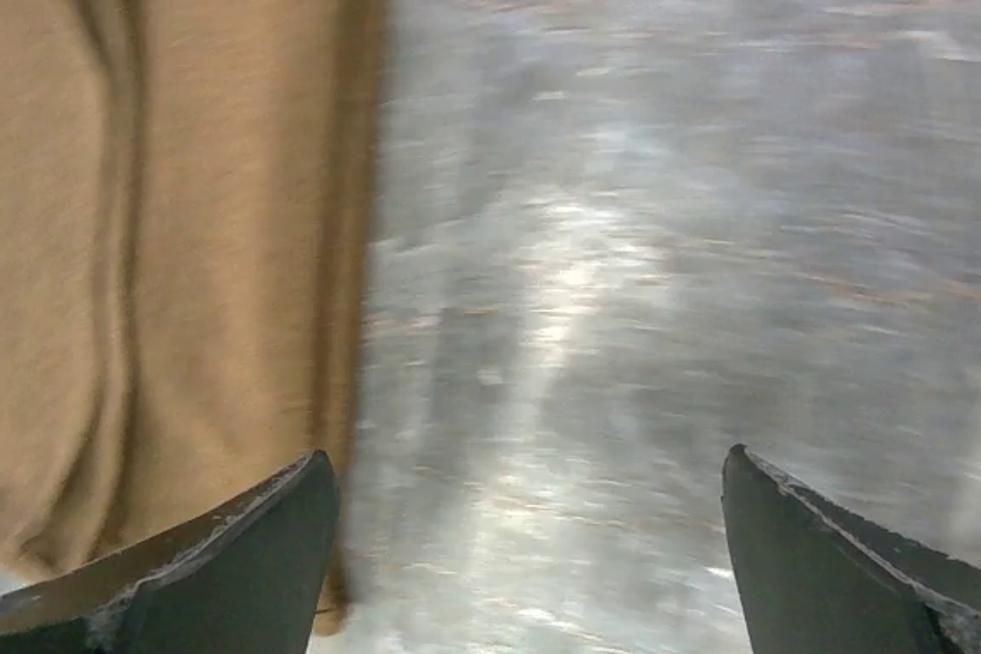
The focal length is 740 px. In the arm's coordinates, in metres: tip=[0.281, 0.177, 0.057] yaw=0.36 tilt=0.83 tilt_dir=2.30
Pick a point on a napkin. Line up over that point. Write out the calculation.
Napkin: pixel (156, 249)
Going straight down, the gripper lands at: (600, 427)
Offset right in the image ≈ -0.144 m
Offset up in the image ≈ 0.049 m
Image right, in the arm's axes = (cos(yaw), sin(yaw)) = (cos(0.36), sin(0.36)) = (0.936, 0.352)
Image up, in the arm's axes = (-sin(yaw), cos(yaw)) = (-0.352, 0.936)
Move = offset right × image right + offset up × image up = -0.144 × (0.936, 0.352) + 0.049 × (-0.352, 0.936) = (-0.152, -0.005) m
Goal = tip + move = (0.281, 0.177) + (-0.152, -0.005) = (0.129, 0.172) m
Distance to move = √((-0.152)² + (-0.005)²) = 0.152 m
Lined up to begin with (within 0.02 m)? 0.152 ≥ 0.02, so no
